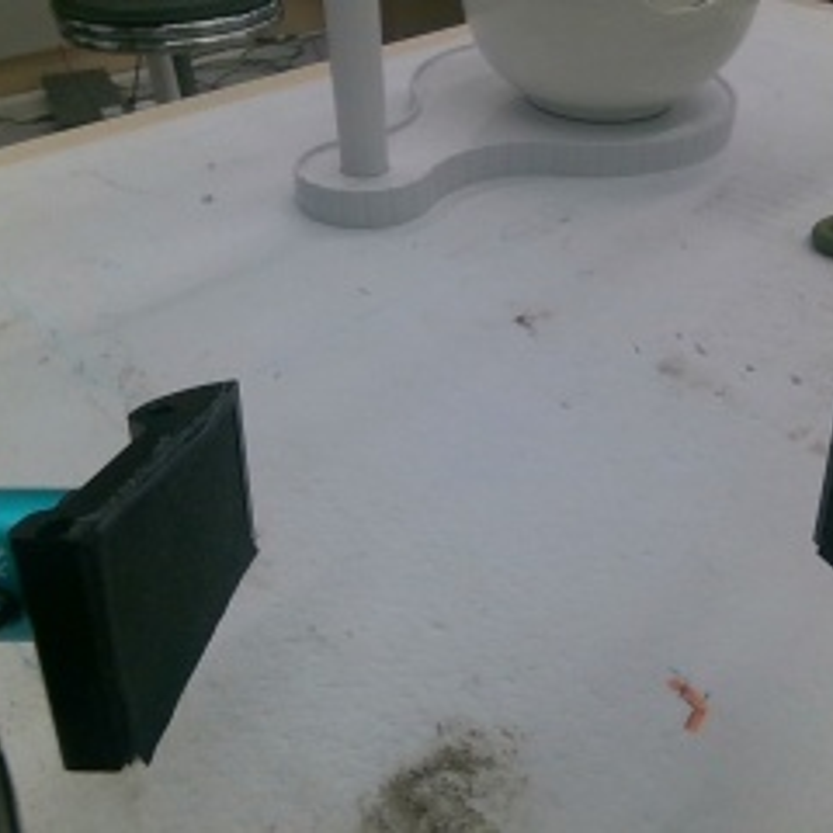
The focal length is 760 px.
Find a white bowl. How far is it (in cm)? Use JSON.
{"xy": [605, 60], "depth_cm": 31.7}
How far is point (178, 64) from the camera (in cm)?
116.3
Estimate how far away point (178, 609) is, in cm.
8.2
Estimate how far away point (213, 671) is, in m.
0.158
